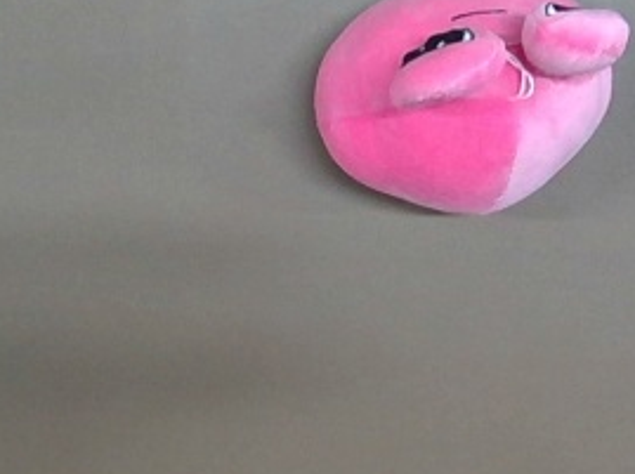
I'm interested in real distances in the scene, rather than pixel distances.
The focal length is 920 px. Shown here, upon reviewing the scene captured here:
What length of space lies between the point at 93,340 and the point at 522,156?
1.146 ft

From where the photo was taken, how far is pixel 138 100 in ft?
2.159

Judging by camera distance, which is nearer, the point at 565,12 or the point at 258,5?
the point at 565,12

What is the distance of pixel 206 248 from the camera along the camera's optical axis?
2.224 feet

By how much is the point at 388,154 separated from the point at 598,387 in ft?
0.895

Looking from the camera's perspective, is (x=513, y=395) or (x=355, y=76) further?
(x=513, y=395)

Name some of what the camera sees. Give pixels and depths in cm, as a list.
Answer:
- pink toy [461, 93]: 50.2 cm

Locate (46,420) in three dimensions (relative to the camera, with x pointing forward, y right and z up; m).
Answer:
(0.704, -0.207, -0.141)

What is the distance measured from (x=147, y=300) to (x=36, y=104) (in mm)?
161

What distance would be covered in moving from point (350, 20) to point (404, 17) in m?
0.090

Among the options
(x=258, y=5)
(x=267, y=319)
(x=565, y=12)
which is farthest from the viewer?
(x=267, y=319)

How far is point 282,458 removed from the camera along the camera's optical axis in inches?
27.86

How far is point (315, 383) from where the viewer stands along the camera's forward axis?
69.6 centimetres

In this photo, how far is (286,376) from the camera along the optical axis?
27.37 inches

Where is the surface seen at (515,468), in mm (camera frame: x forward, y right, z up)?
(707, 156, -183)

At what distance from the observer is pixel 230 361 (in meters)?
0.694

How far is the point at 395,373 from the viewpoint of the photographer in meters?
0.694

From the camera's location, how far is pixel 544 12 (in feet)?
1.634
